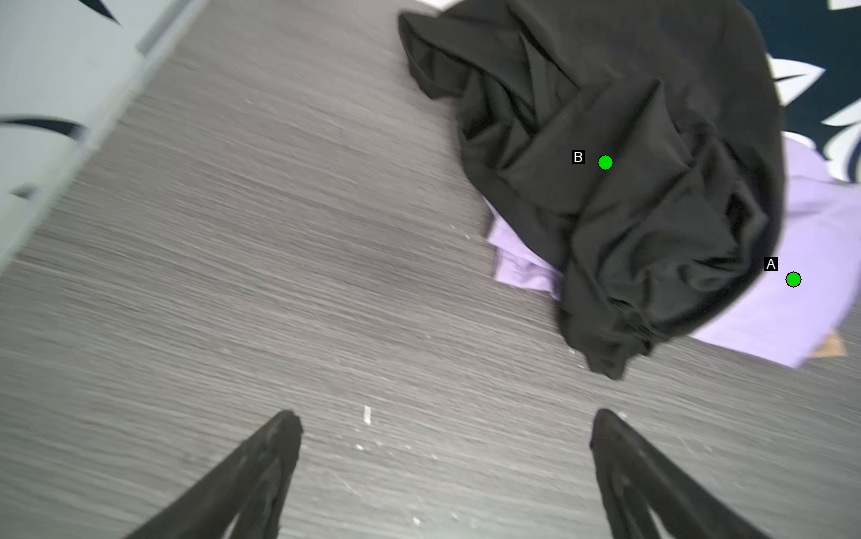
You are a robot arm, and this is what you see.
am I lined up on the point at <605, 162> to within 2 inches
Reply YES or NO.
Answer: NO
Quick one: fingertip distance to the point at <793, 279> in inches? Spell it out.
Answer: Fourteen inches
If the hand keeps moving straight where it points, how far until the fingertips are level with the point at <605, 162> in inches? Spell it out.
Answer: Six inches
